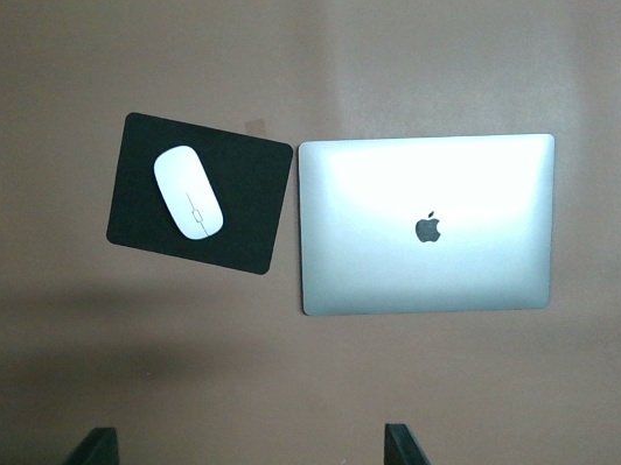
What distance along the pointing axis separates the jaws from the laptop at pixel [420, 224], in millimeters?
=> 387 millimeters.
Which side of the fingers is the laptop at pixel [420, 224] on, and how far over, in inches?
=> 6.9 inches right or so.
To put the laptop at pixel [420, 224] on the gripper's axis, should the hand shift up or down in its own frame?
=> Shift up.
